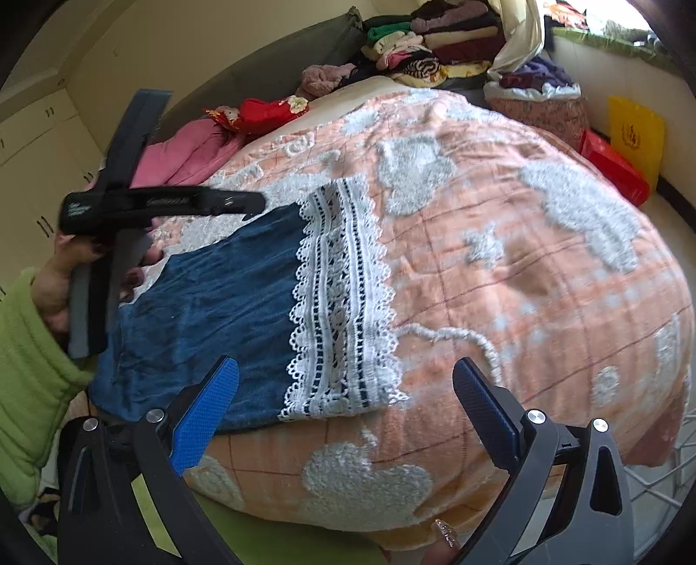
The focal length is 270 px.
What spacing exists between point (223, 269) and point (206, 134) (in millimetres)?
1107

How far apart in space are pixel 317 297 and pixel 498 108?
1461 mm

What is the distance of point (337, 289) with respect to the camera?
0.171m

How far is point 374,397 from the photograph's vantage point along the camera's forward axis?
11.9 centimetres

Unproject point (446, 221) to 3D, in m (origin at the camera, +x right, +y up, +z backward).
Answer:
(0.079, 0.050, -0.193)

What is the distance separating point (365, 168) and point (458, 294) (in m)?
0.201

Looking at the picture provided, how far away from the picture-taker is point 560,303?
0.383 ft

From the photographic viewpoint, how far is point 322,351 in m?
0.153

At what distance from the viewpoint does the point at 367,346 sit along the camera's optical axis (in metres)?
0.135

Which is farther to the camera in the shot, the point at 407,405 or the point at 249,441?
the point at 249,441

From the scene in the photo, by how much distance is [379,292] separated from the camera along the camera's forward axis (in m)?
0.161

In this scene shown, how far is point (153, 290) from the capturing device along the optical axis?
307 millimetres

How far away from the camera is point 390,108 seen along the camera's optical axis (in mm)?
497

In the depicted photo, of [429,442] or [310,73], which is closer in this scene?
[429,442]

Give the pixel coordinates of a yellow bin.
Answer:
(635, 135)

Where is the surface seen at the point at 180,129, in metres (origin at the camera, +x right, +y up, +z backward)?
(-0.714, 0.676, -0.845)

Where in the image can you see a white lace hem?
(344, 300)

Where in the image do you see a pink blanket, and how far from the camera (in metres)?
(192, 148), 0.864 metres

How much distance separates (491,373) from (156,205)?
21.6cm

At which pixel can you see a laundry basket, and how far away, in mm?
(540, 104), 745 mm

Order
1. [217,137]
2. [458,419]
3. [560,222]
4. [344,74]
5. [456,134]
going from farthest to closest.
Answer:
[344,74] > [217,137] > [456,134] > [560,222] > [458,419]
